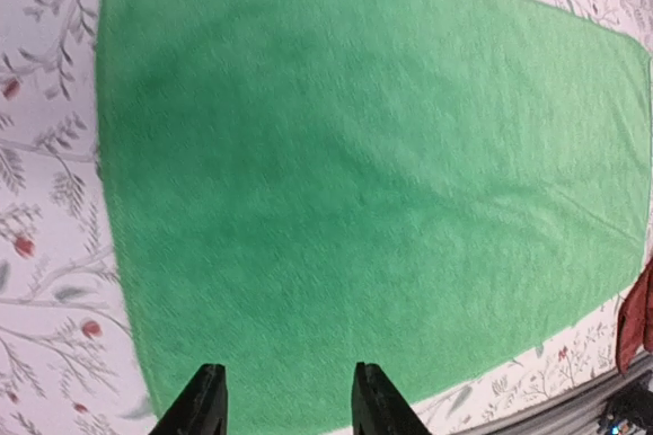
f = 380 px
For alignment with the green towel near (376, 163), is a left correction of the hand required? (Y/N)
N
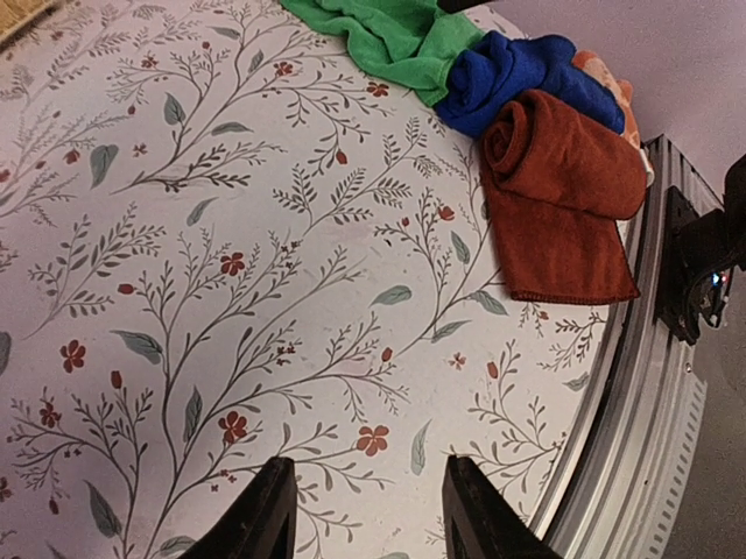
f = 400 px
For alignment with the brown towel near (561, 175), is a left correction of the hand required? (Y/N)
N
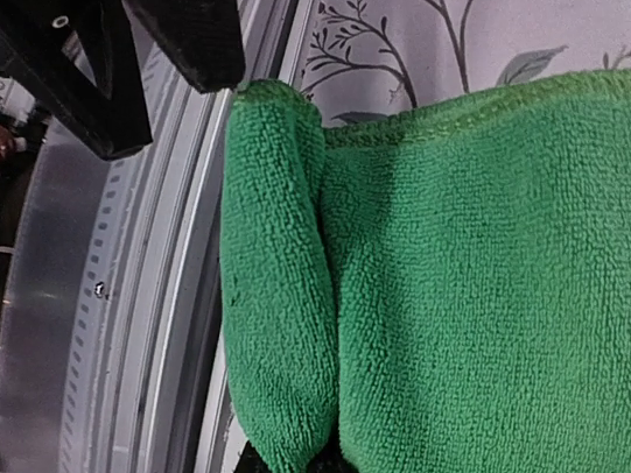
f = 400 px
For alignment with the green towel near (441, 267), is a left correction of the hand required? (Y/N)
N
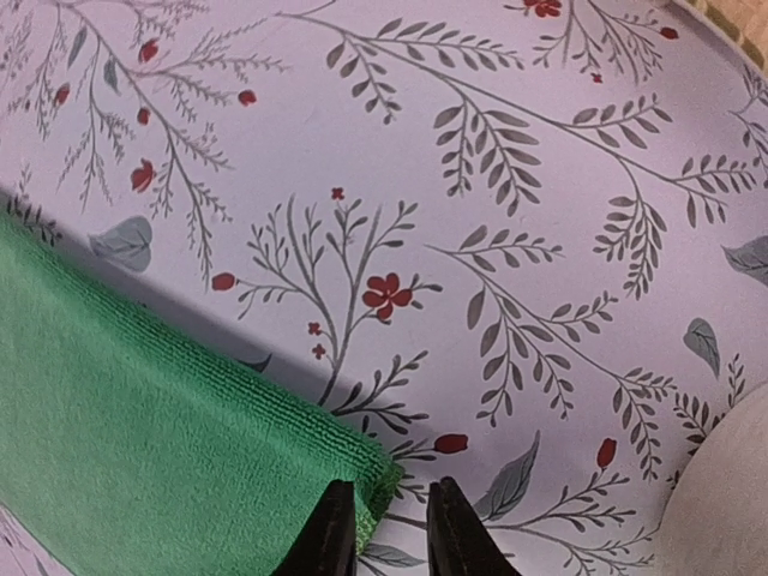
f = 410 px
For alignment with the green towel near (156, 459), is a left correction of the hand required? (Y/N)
Y
